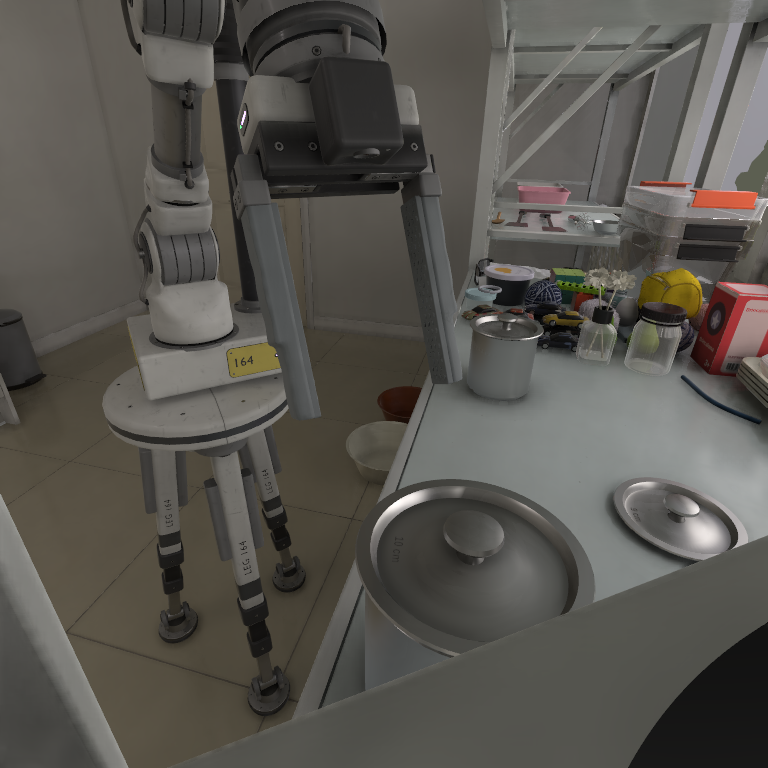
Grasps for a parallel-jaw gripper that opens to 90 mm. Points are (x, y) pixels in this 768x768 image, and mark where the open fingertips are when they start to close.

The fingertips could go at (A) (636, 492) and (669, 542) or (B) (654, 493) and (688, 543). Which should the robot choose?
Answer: B

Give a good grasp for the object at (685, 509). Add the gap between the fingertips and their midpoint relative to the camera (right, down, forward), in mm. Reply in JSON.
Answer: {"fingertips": [[645, 503], [709, 531]], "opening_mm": 46, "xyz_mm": [234, 107, 366]}

